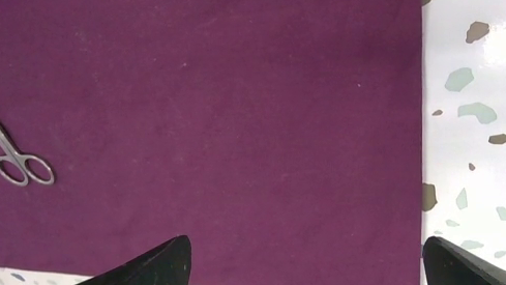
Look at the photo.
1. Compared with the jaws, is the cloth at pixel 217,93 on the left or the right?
left
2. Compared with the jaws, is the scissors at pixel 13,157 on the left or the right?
left
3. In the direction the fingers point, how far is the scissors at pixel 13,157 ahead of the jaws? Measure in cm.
13.7
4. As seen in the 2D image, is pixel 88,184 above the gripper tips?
yes
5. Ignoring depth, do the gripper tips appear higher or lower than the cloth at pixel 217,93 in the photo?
lower
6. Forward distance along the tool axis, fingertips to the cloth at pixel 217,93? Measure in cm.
11.4
